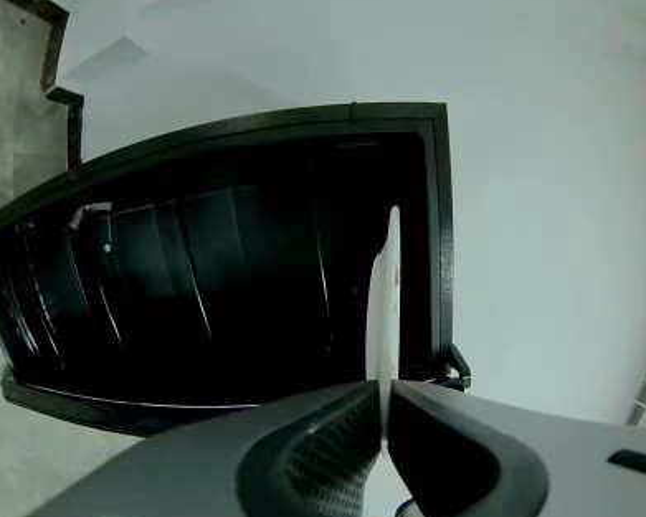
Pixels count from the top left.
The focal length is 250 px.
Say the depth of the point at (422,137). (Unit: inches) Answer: 10.4 in
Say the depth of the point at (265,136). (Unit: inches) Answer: 11.1 in
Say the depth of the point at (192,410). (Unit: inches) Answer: 12.1 in
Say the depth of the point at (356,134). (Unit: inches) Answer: 10.8 in
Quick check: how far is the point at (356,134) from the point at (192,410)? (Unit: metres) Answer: 0.413 m
